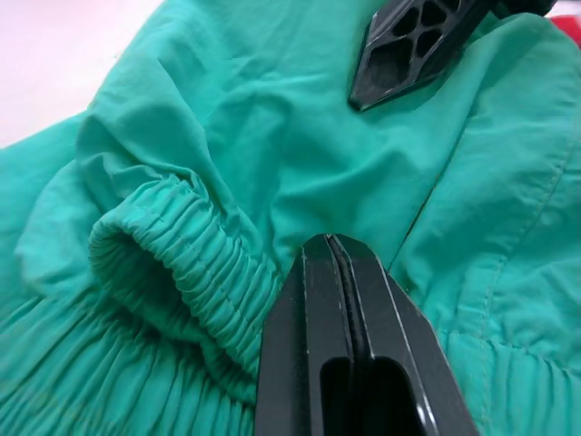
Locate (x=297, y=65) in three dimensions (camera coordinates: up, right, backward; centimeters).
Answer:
(5.1, 0.2, -11.9)

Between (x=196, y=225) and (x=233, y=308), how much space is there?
20mm

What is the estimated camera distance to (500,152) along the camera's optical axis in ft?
0.330

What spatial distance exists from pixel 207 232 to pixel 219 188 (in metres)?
0.020

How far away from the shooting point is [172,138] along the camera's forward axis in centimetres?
9.7

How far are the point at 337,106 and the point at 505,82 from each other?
5.6 cm

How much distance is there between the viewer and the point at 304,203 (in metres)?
0.102

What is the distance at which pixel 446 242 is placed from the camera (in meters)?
0.094

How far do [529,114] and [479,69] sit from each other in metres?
0.022

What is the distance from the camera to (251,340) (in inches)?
3.02

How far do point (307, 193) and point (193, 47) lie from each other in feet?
0.205

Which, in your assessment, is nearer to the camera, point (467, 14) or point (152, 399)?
point (152, 399)

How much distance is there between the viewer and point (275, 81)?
0.383 ft

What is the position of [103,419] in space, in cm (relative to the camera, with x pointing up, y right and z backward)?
(-4.1, -3.8, -7.1)

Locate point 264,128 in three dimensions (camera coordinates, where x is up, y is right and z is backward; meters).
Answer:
(0.028, -0.008, -0.111)

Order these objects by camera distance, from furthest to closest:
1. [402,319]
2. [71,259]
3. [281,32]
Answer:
1. [281,32]
2. [71,259]
3. [402,319]

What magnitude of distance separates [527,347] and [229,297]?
67 mm

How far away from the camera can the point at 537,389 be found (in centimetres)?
7.3

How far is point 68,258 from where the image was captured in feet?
0.283

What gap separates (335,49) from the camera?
120mm

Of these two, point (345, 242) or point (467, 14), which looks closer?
point (345, 242)

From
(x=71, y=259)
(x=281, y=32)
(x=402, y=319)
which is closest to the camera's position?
(x=402, y=319)

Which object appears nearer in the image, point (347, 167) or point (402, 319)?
point (402, 319)
